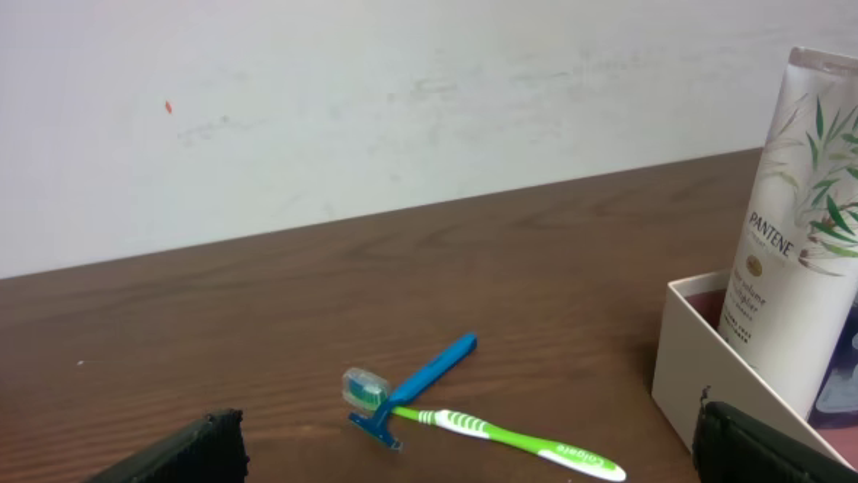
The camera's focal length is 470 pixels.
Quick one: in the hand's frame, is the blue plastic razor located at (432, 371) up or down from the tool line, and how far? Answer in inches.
The up/down move of the end effector in its own frame that lines it up with the blue plastic razor located at (432, 371) is 5.8in down.
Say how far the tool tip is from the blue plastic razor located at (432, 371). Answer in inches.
9.9in in a straight line.
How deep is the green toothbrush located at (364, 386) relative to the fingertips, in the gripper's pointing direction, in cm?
Something like 17.9cm.
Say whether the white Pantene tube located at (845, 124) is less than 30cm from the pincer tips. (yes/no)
Yes.
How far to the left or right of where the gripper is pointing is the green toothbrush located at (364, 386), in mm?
For the green toothbrush located at (364, 386): 65mm left.
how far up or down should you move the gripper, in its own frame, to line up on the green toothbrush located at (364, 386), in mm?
In the gripper's frame, the vertical correction needed to align with the green toothbrush located at (364, 386) is 143mm down.
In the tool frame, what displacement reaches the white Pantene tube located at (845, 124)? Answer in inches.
Move the gripper 5.6in right, 1.7in up and 4.2in forward.
